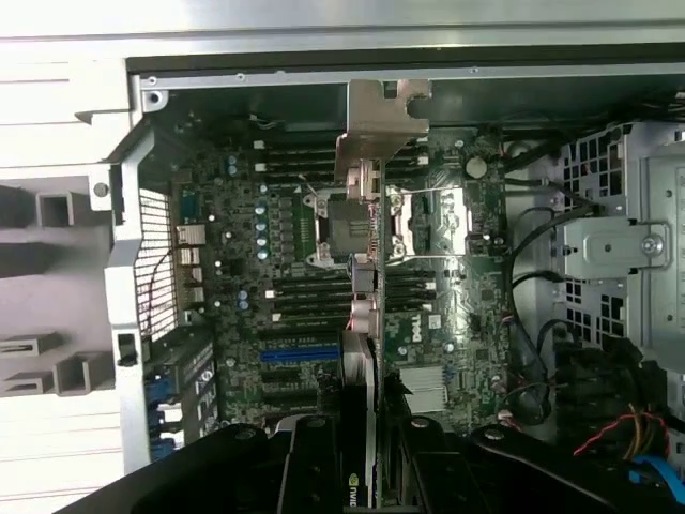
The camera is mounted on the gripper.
> Compare the spot at x=674, y=214 with the spot at x=468, y=319: which one is closer to the camera?
The spot at x=674, y=214
> Estimate the distance from the camera to the motherboard located at x=471, y=322.
Approximately 40.9 cm
> How far back from the lens is the spot at x=288, y=236?
Approximately 39.0 cm
> What distance is the spot at x=440, y=239 from the camera at?
Approximately 40.2 cm
> Can you tell how far the spot at x=528, y=192 is from the camera?
Approximately 41.8 cm
> Camera-to-spot at x=500, y=421 range?
Approximately 41.7 cm
> What's the depth to the spot at x=480, y=320?
Approximately 40.7 cm
